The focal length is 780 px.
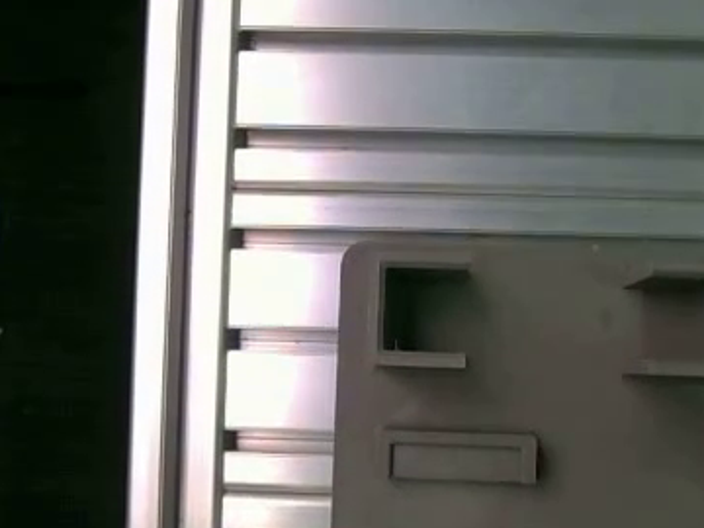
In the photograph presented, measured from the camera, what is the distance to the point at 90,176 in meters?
1.22

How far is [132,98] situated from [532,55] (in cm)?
101.7

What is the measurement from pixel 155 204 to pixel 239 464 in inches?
4.24

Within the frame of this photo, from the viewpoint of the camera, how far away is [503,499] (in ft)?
0.93

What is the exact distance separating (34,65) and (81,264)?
0.32 metres

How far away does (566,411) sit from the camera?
285mm

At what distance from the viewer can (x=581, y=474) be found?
281mm

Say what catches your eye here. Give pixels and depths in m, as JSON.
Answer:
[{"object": "grey-mauve tray", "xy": [615, 462], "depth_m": 0.280}]

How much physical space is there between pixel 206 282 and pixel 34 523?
3.328ft

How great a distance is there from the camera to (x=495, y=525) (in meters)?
0.28

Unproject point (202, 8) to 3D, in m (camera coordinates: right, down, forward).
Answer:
(-0.059, -0.102, 0.326)

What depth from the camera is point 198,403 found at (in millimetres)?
306

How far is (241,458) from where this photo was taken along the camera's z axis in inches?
11.91

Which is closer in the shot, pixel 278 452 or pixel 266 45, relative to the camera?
pixel 278 452

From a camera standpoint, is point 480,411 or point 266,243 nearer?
point 480,411

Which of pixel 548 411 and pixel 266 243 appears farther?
pixel 266 243

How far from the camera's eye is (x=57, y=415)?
1177 mm

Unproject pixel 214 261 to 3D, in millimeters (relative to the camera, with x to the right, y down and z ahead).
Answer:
(-54, -1, 312)
